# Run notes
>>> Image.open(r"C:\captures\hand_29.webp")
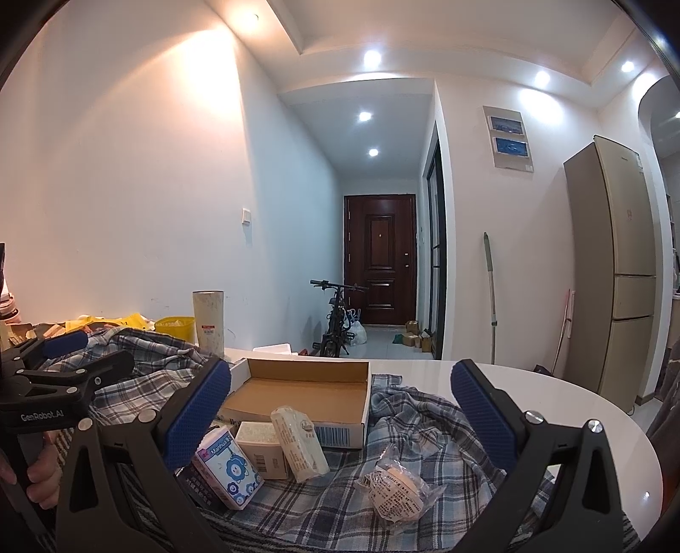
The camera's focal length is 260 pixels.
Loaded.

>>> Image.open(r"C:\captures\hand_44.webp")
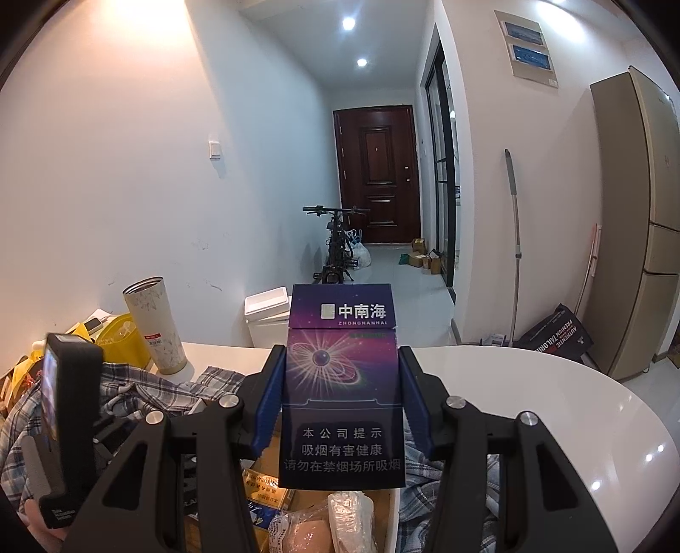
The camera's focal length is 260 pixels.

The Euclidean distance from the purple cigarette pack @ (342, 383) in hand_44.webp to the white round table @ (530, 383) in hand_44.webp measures 0.4 metres.
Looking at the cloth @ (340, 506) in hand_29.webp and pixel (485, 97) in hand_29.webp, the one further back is pixel (485, 97) in hand_29.webp.
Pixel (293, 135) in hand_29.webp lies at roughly 2.1 metres from the camera.
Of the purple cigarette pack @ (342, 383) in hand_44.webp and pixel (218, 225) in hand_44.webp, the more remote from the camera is pixel (218, 225) in hand_44.webp.
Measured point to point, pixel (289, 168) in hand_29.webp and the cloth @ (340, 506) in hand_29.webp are 2.3 metres apart.
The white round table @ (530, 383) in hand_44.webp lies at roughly 0.3 metres from the camera.
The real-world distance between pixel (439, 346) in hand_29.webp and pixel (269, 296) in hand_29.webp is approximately 1.8 metres.
